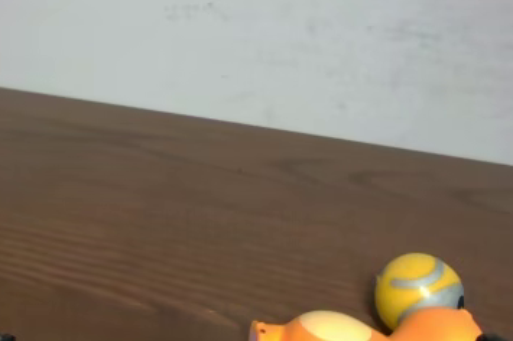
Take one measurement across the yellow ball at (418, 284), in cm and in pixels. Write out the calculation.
Real span ≈ 5.5 cm
Edge pixels: (375, 299), (456, 273)
Span in pixels = sqrt((456 - 375)^2 + (299 - 273)^2) = 85 px
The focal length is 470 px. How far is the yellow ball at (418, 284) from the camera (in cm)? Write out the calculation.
Depth = focal length * real span / span in pixels = 470 * 5.5 / 85 = 30.4 cm
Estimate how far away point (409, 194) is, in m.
0.506
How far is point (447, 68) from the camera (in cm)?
53.8
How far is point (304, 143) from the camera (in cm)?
58.8
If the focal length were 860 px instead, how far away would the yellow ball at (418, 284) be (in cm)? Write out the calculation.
Depth = focal length * real span / span in pixels = 860 * 5.5 / 85 = 55.6 cm
